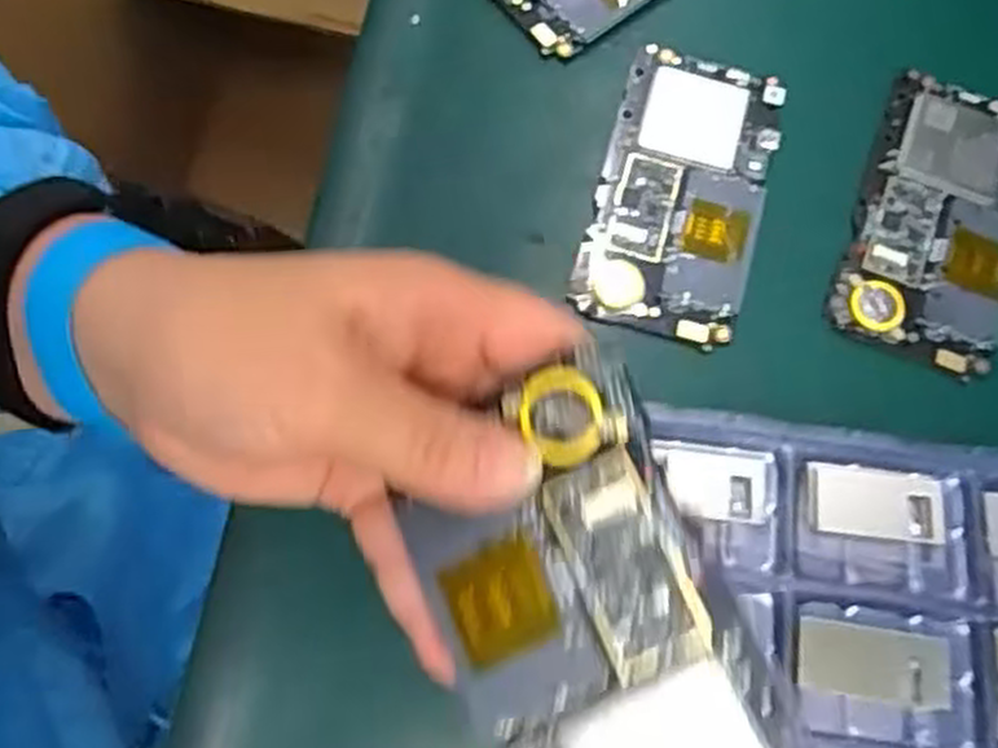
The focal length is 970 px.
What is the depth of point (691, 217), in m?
0.398
